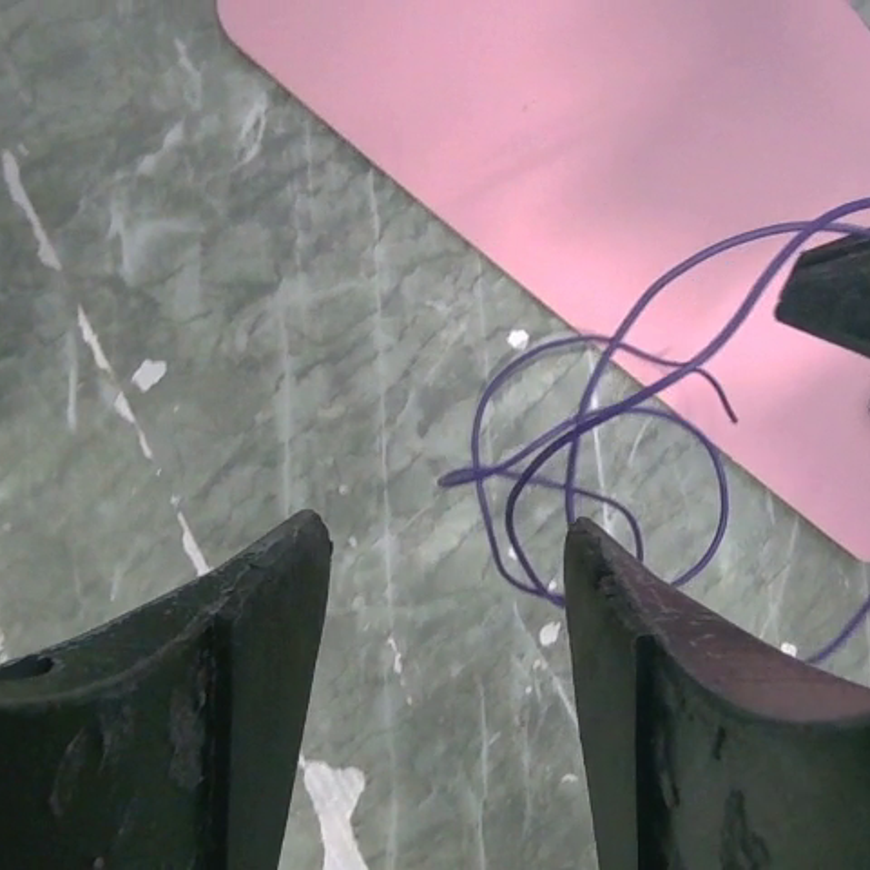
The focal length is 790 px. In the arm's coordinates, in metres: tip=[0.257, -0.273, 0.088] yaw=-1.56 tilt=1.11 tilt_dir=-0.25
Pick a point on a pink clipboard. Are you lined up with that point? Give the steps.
Pink clipboard: pixel (609, 131)
Spot straight below the gripper: (325, 540)
Error right in the image: about 0.095 m
Error up in the image: about 0.146 m
Image right, in the arm's axes = (cos(yaw), sin(yaw)) = (cos(-1.56), sin(-1.56)) = (0.011, -1.000)
Image up, in the arm's axes = (-sin(yaw), cos(yaw)) = (1.000, 0.011)
Move = error right * image right + error up * image up = 0.095 * (0.011, -1.000) + 0.146 * (1.000, 0.011) = (0.147, -0.093) m
Target = tip + move = (0.257, -0.273) + (0.147, -0.093) = (0.404, -0.366) m
Distance to move = sqrt(0.147^2 + (-0.093)^2) = 0.174 m
Lined up (within 0.02 m)? 0.174 >= 0.02, so no
